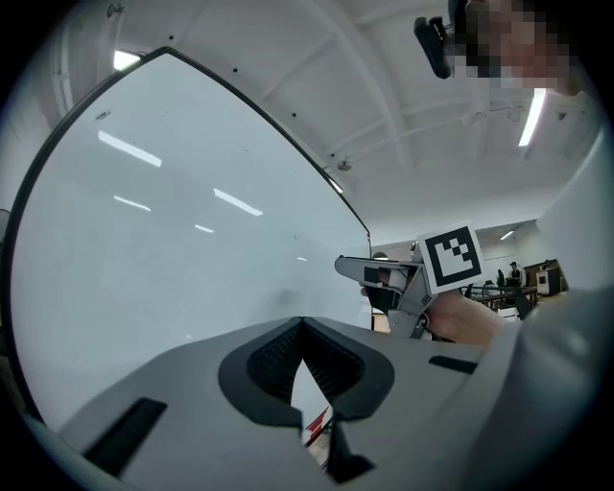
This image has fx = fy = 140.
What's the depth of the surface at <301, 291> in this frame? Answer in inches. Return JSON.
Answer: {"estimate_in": 12}
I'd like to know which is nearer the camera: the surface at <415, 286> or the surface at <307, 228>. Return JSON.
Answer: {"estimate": "surface at <415, 286>"}
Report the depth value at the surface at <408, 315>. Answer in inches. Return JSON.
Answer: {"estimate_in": 6}
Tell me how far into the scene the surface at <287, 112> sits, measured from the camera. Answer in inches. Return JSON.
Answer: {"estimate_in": 71}
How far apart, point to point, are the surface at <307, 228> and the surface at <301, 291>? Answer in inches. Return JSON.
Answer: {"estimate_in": 6}
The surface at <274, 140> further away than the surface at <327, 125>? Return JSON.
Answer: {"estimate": false}
